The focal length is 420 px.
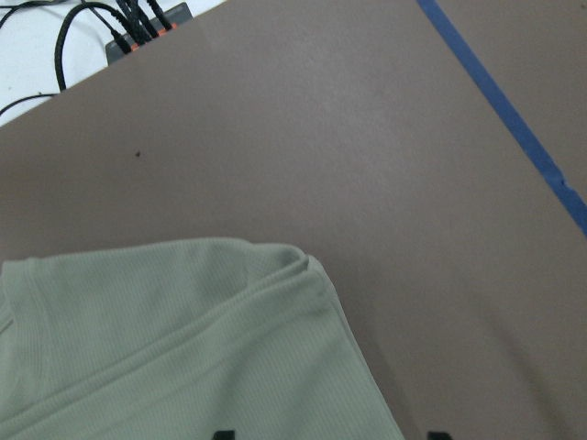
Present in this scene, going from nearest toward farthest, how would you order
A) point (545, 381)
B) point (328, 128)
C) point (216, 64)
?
1. point (545, 381)
2. point (328, 128)
3. point (216, 64)

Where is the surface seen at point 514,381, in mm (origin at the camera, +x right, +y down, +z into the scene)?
(112, 83, 216)

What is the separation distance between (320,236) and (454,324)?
8.7cm

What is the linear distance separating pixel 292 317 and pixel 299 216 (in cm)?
6.1

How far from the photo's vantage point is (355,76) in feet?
0.899

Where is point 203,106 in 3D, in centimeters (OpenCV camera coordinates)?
(-6.2, -7.6, 28.8)

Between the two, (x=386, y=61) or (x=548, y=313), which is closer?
(x=548, y=313)

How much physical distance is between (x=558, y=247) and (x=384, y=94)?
0.132m

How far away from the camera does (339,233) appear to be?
25.0cm

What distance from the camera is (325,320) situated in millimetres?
237

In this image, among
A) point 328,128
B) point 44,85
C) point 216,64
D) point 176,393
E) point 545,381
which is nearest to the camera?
point 545,381

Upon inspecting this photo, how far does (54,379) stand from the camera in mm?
258

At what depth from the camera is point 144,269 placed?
0.265m

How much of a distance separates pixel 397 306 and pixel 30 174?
264mm

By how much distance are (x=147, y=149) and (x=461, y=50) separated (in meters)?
0.214

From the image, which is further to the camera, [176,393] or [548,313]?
[176,393]

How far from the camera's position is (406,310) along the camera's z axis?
0.233 m

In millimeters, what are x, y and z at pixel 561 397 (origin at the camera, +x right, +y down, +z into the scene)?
(133, 89, 210)

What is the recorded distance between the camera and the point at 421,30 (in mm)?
274

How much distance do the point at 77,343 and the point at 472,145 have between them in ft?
0.878

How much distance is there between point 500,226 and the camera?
0.773 feet

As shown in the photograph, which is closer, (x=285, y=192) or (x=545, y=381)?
(x=545, y=381)

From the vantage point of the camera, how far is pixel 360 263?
0.800ft
